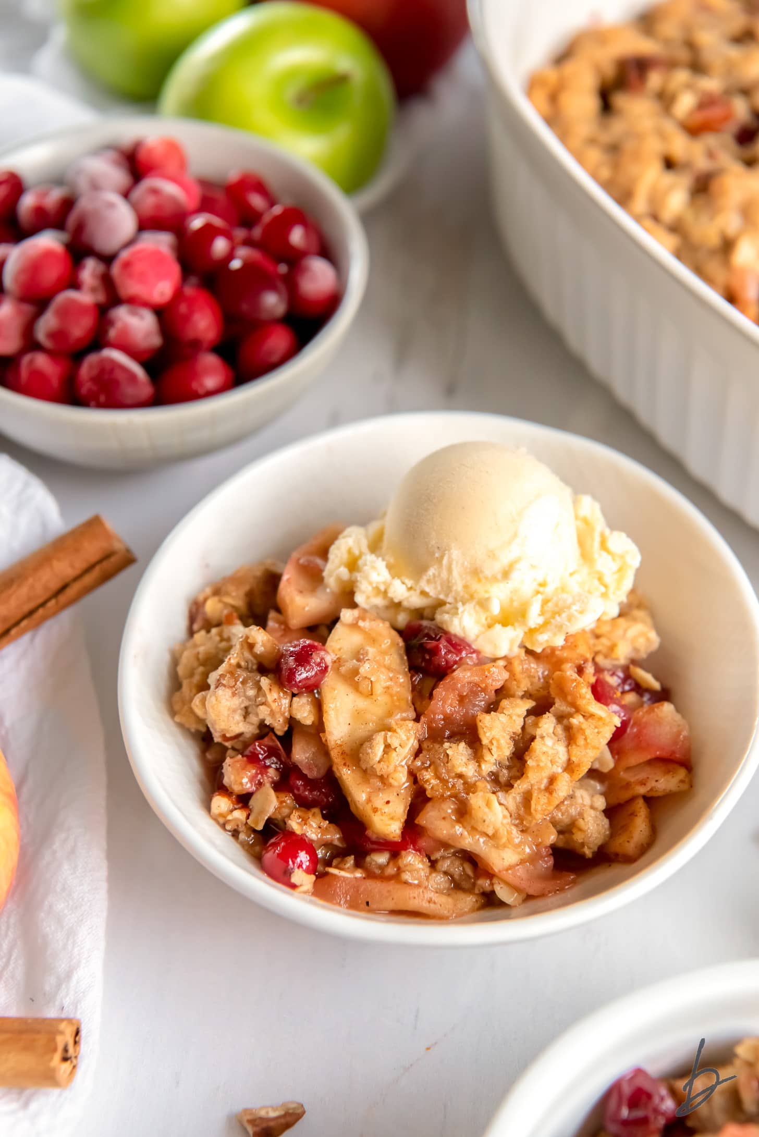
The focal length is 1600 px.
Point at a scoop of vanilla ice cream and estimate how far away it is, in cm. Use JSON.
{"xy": [488, 551], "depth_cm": 34.7}
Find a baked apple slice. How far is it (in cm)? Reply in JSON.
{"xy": [369, 720], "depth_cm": 33.7}
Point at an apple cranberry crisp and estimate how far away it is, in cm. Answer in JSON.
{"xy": [418, 744], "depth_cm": 33.6}
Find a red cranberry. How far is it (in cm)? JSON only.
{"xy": [112, 381], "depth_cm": 39.8}
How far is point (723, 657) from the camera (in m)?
0.350
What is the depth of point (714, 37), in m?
0.467
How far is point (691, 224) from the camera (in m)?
0.410
